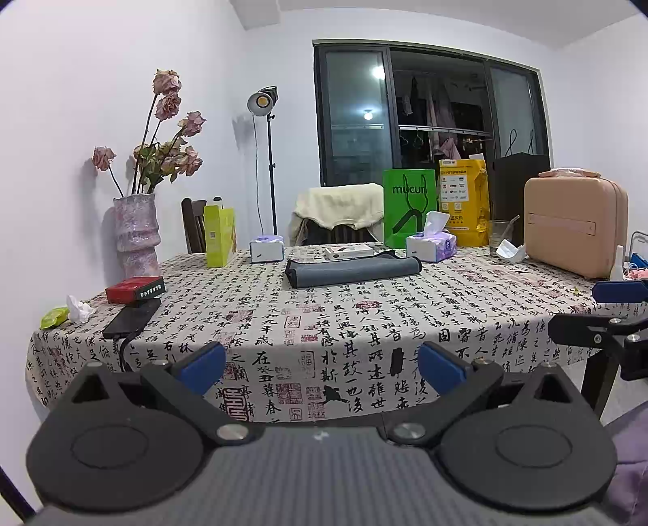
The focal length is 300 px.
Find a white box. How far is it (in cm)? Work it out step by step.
Location: (266, 249)
Opposite edges: (250, 250), (284, 248)
Size in the image = √((284 - 250)² + (250 - 248)²) = 34 px
True size ≈ 10.3 cm
Depth = focal length · true size / size in the image = 300 · 10.3 / 34 = 90.9 cm
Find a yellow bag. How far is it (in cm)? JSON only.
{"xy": [464, 179], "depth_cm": 93.9}
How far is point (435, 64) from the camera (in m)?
2.487
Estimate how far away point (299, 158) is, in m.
2.312
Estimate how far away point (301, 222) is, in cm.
181.7
